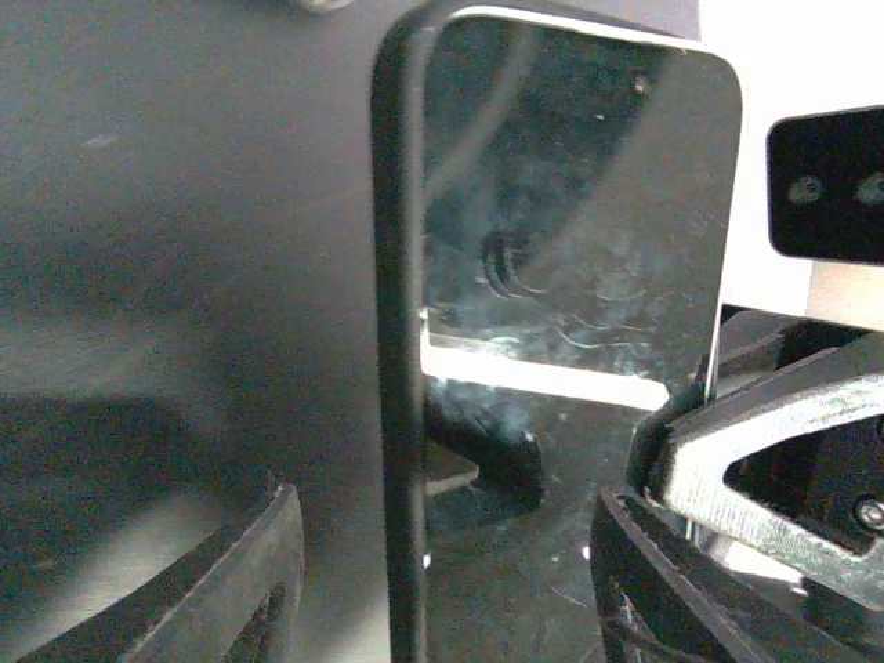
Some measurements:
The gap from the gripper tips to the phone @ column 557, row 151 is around 65 mm.
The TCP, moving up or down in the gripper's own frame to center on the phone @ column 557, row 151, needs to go 61 mm up.
